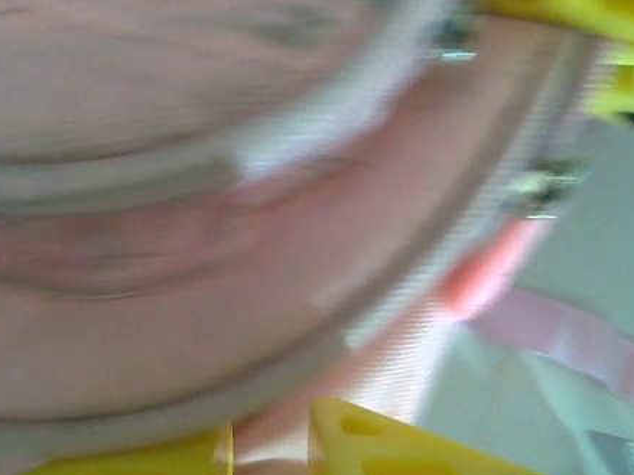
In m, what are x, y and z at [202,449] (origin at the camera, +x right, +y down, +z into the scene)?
(-0.015, 0.028, 0.073)

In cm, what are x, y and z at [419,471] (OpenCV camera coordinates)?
(1.3, 3.0, 7.4)

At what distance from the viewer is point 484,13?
9.7cm

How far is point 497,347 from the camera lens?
0.238 m

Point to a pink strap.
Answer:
(556, 337)

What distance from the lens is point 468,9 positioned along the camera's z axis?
3.68 inches

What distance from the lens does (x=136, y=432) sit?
7.3cm

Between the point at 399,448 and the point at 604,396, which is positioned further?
the point at 604,396

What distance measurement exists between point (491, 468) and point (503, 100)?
0.056m

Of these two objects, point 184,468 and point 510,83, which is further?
point 510,83

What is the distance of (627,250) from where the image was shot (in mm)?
272

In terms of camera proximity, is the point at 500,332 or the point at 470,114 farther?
the point at 500,332

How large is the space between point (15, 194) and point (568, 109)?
87mm

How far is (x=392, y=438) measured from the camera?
3.08 inches

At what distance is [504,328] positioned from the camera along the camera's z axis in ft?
0.789

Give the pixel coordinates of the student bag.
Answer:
[88, 290]

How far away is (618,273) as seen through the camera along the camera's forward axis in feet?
0.880

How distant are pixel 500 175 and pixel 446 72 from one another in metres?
0.019

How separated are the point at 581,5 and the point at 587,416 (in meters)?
0.207
